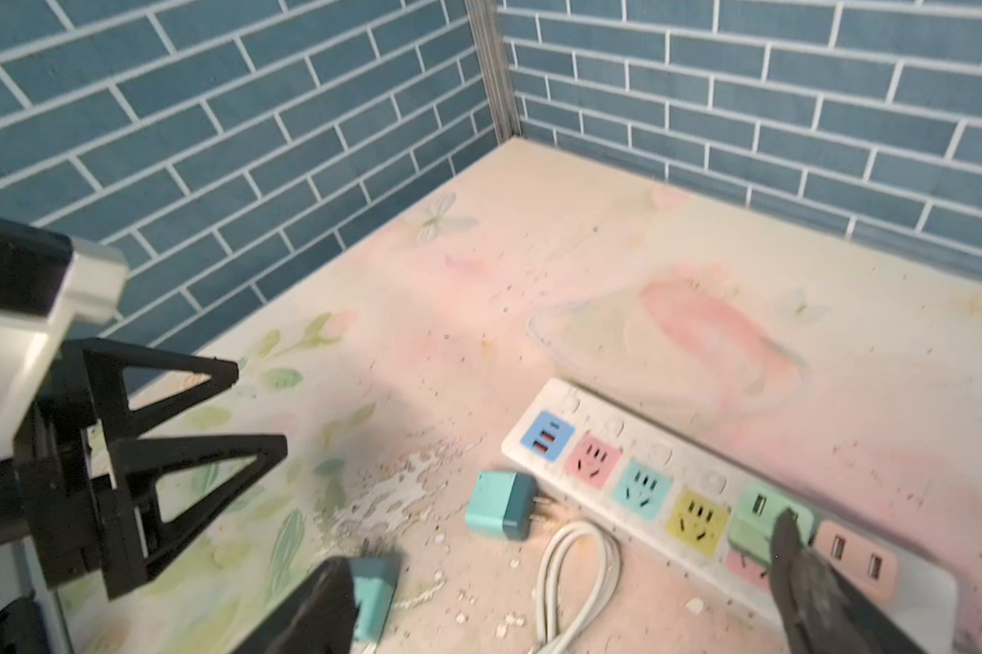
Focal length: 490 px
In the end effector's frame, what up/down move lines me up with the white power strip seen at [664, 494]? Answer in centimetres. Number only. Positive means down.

19.9

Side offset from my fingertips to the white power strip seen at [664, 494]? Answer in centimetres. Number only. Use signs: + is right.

7.7

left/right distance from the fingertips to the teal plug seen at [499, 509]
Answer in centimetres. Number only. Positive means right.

-4.6

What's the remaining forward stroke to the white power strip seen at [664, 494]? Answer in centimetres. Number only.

20.0

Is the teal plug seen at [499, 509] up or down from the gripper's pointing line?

down

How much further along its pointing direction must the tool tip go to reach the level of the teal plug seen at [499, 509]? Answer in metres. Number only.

0.202

